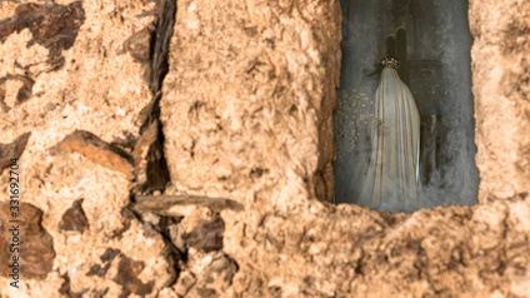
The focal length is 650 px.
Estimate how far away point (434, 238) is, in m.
1.028
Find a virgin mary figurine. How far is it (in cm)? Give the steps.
Position in the image: (393, 147)
Edge pixels: (390, 210), (395, 58)
Apparent size = sqrt((395 - 390)^2 + (210 - 58)^2) = 152 px
Physical size ≈ 30.0 cm
Distance = focal length * physical size / apparent size = 650 * 30.0 / 152 = 128.3 cm
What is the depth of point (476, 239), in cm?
102.8
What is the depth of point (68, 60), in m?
1.154
